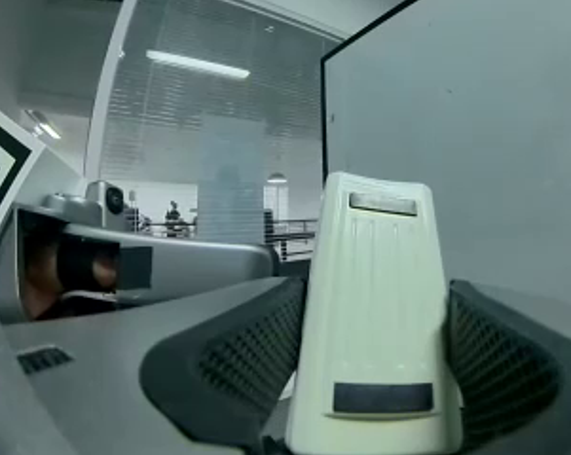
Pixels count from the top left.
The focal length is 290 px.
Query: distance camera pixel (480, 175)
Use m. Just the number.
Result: 0.398
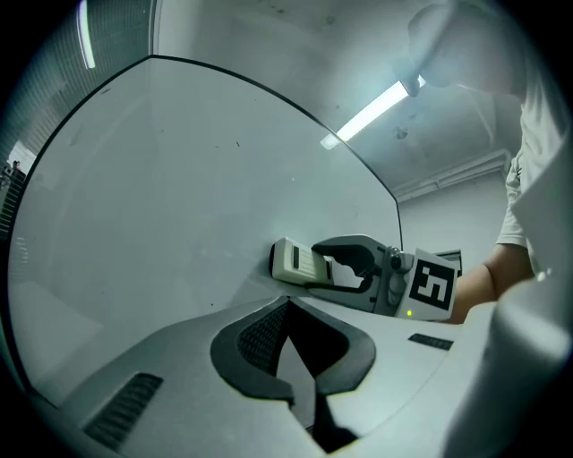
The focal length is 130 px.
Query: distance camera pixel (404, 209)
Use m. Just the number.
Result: 2.163
